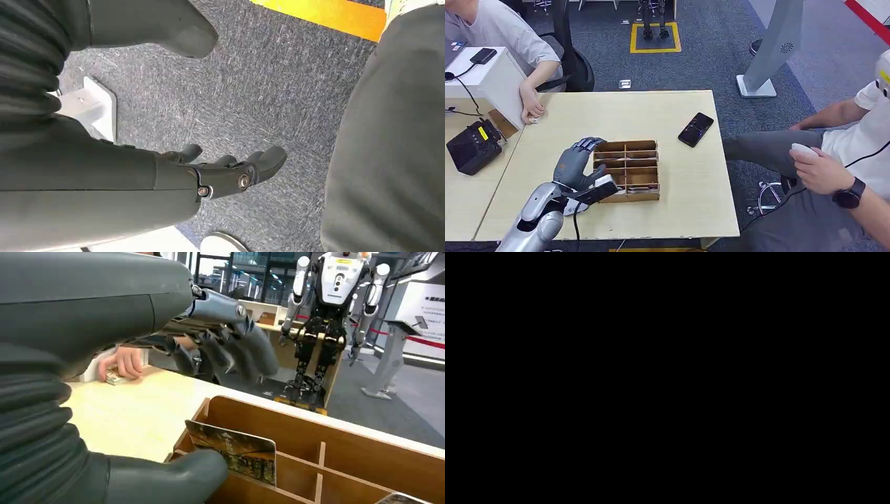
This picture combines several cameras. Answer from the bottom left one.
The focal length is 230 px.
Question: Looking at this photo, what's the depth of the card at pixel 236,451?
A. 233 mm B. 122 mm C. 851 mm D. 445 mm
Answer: B

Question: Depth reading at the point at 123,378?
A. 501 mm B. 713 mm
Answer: A

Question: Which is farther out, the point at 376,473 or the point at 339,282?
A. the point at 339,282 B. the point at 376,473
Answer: A

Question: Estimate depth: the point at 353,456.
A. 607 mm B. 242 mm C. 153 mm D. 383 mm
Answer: C

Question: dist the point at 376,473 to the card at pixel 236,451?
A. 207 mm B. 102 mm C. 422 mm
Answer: B

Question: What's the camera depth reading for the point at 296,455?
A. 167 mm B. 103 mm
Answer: A

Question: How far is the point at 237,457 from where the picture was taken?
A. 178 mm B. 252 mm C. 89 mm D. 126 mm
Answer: D

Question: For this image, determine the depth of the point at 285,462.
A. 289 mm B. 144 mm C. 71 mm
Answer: B

